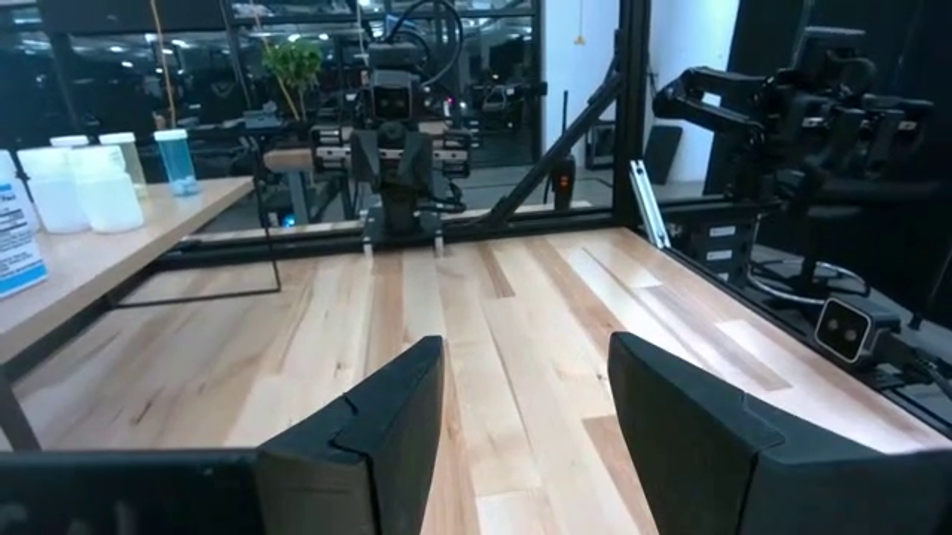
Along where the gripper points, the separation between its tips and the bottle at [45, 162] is 25.1 centimetres.
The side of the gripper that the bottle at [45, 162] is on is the left.
